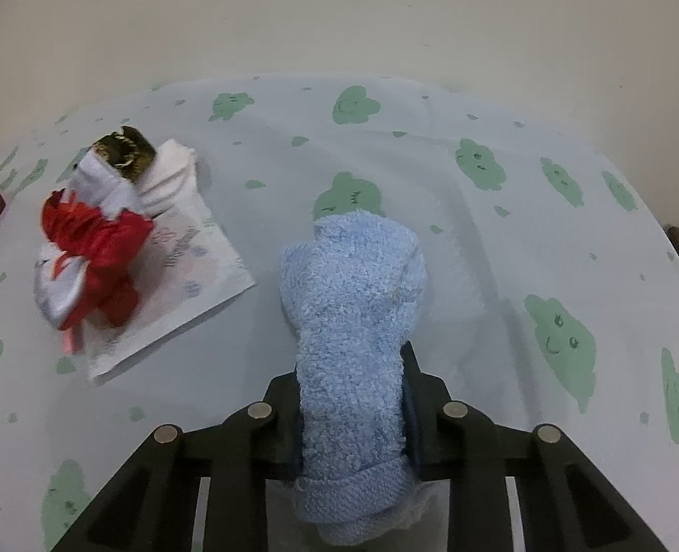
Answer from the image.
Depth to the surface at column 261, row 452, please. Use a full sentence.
The z-distance from the camera to the surface at column 261, row 452 is 6.8 centimetres.
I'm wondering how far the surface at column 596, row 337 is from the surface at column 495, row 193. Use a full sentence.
The surface at column 495, row 193 and the surface at column 596, row 337 are 12.0 centimetres apart.
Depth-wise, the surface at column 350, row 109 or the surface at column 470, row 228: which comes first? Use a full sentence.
Between the surface at column 470, row 228 and the surface at column 350, row 109, the nearer to the camera turns out to be the surface at column 470, row 228.
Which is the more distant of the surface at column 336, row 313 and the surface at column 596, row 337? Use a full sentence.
Of the surface at column 336, row 313 and the surface at column 596, row 337, the more remote from the camera is the surface at column 596, row 337.
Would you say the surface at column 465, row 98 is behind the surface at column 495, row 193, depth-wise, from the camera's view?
Yes.
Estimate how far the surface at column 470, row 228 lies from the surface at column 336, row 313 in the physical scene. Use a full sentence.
As the crow flies, the surface at column 336, row 313 to the surface at column 470, row 228 is 11.9 centimetres.
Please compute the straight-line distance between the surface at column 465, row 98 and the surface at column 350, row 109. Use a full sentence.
A straight line from the surface at column 465, row 98 to the surface at column 350, row 109 would be 13.9 centimetres long.
